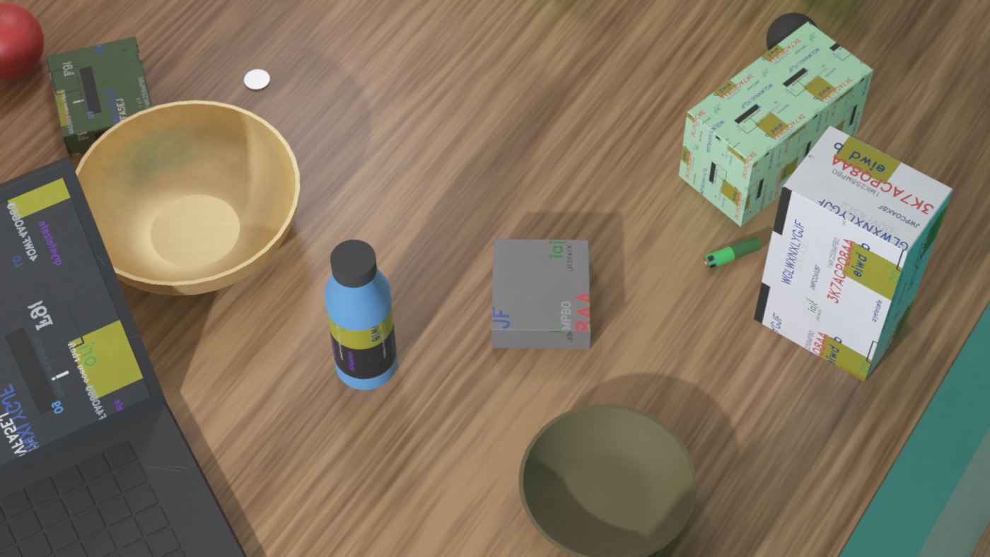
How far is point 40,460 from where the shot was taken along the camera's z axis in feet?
3.972

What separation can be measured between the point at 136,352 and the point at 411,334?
7.88 inches

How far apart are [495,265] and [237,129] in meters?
0.229

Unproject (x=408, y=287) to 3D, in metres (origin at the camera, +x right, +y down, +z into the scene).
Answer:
(-0.064, 0.007, 1.303)

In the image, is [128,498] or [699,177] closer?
[128,498]

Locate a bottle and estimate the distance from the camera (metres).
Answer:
(360, 317), 1.176 metres

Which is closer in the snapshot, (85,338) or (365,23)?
(85,338)

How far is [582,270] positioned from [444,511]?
0.680ft

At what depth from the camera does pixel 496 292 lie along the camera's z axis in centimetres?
126.9

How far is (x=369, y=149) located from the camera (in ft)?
4.511

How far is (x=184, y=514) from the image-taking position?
1187 millimetres

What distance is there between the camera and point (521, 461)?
3.903 ft

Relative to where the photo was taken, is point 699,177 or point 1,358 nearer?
point 1,358

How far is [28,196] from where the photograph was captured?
3.648ft

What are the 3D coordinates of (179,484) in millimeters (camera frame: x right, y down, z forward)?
(-215, 141, 1200)

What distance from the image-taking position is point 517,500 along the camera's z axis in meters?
1.205

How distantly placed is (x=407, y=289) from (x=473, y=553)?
0.719 ft

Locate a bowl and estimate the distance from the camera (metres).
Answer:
[607, 482], 1.208 metres

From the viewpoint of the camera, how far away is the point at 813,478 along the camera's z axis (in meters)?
1.213
